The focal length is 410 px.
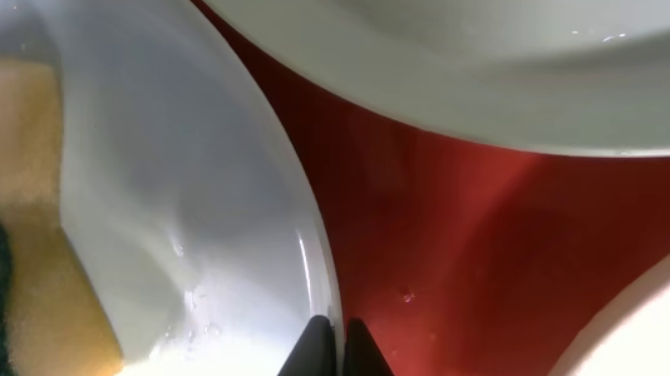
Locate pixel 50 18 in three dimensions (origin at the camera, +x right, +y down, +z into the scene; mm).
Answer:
(-72, -43, 103)

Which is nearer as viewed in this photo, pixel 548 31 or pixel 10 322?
pixel 548 31

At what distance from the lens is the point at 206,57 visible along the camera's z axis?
9.3 centimetres

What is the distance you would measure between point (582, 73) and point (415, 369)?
76 mm

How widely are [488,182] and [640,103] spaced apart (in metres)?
0.03

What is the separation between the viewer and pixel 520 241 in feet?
0.29

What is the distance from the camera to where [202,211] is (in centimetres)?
10.4

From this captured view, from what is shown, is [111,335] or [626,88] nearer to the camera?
[626,88]

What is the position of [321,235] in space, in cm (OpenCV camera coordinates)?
(-0.3, 1.1, 9.8)

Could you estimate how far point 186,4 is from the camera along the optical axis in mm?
92

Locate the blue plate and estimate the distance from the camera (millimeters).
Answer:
(190,188), 103 millimeters

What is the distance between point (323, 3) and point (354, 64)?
0.01 m

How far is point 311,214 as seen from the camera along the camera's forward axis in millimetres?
97

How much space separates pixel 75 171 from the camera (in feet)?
0.36

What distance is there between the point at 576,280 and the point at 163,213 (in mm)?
100

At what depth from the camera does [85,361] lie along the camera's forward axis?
0.361ft

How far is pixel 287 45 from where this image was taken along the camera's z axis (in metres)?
0.09

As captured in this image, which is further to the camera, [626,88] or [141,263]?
[141,263]
